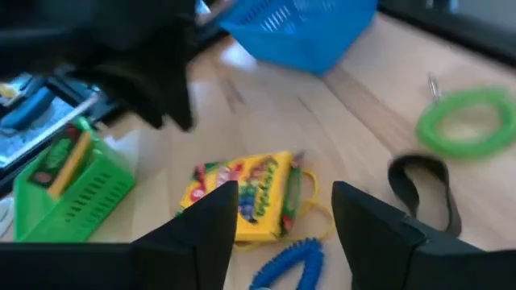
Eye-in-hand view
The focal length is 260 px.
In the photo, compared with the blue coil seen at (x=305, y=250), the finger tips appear higher.
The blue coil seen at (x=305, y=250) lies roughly 72 millimetres from the fingertips.
